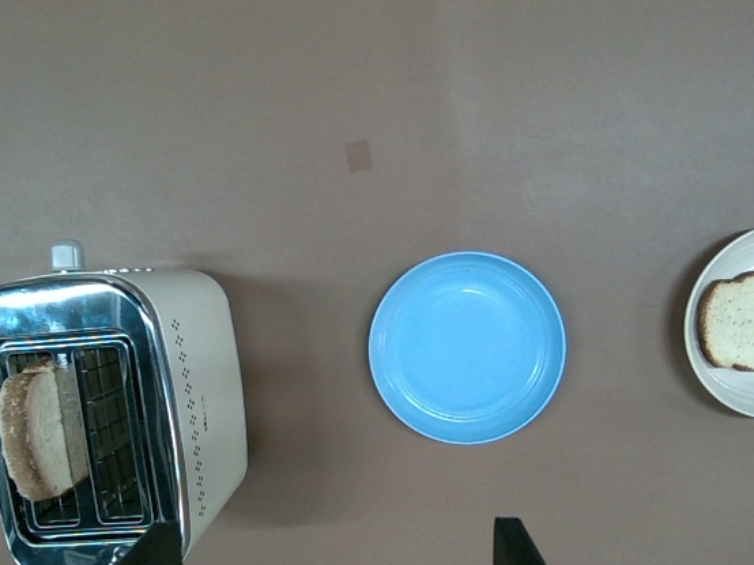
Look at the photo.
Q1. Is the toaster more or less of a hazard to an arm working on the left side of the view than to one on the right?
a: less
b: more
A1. b

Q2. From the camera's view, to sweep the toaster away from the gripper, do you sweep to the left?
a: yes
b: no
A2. a

